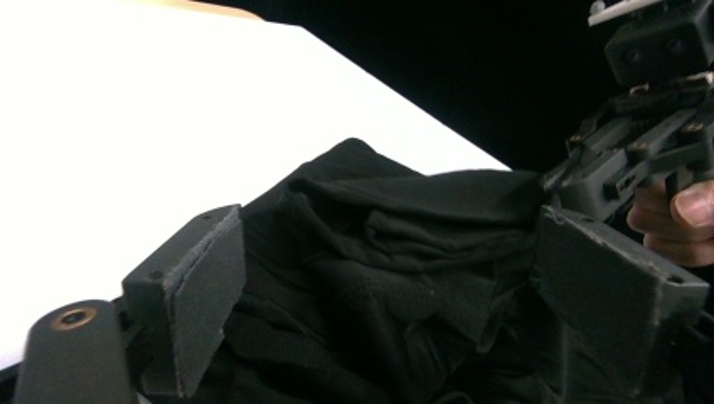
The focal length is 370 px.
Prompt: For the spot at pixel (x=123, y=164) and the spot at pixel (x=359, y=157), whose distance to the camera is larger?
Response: The spot at pixel (x=359, y=157).

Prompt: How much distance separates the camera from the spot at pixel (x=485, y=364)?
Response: 0.170m.

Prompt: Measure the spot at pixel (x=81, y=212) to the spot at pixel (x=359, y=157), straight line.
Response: 0.166m.

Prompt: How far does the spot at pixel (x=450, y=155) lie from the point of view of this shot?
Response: 0.368m.

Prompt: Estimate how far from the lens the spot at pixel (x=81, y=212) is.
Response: 0.150m.

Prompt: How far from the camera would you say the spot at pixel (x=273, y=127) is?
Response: 0.266m.

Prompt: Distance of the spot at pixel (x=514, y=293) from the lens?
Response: 0.187m.

